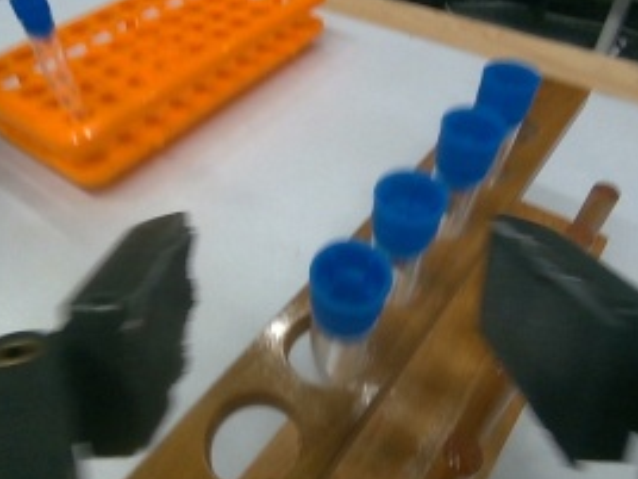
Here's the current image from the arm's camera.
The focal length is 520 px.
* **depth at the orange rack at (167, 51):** 33.1 cm
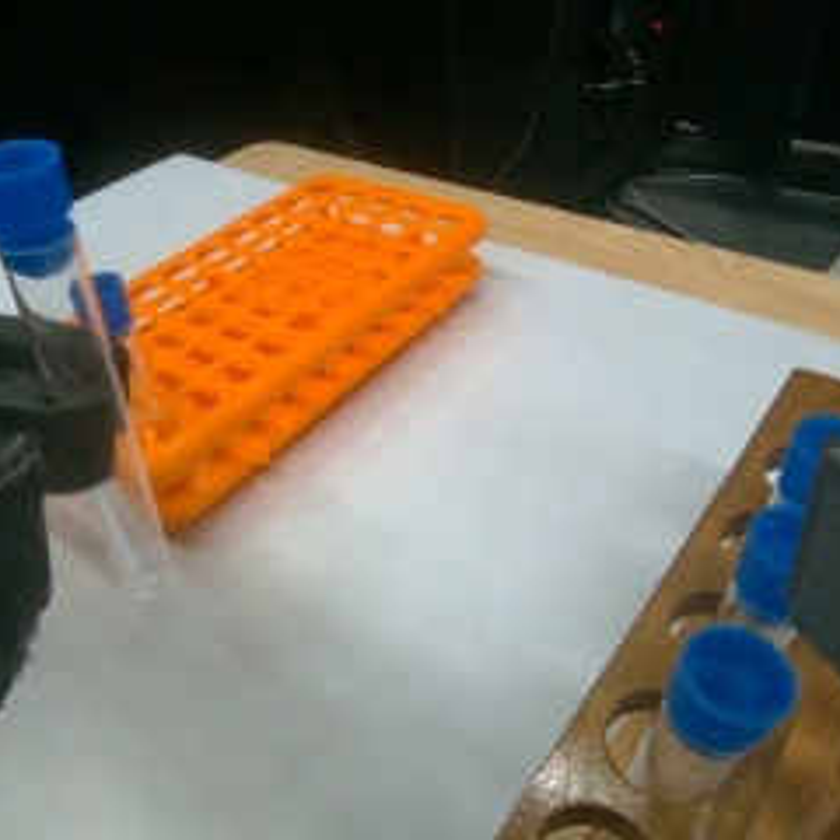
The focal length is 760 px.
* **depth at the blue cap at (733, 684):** 11.7 cm
